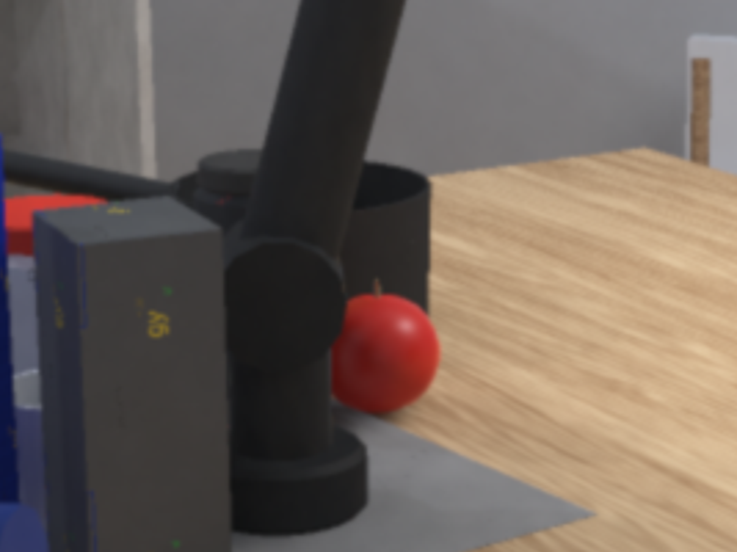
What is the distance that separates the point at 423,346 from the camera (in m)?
1.394

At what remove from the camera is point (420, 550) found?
3.950 ft

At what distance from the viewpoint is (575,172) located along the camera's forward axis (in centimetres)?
204.5

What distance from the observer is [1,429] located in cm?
114.1

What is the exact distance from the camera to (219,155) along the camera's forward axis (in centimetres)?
138.2

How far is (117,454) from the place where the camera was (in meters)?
1.106
